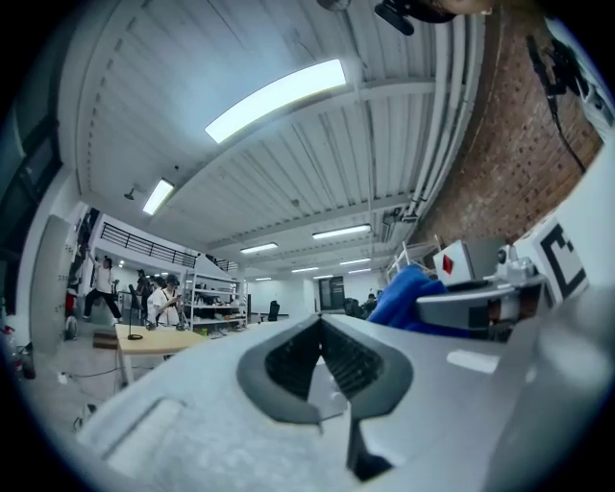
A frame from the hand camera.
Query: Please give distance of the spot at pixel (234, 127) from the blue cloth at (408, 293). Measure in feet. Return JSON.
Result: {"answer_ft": 4.7}
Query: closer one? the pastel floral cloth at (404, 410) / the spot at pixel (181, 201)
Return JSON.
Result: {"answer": null}
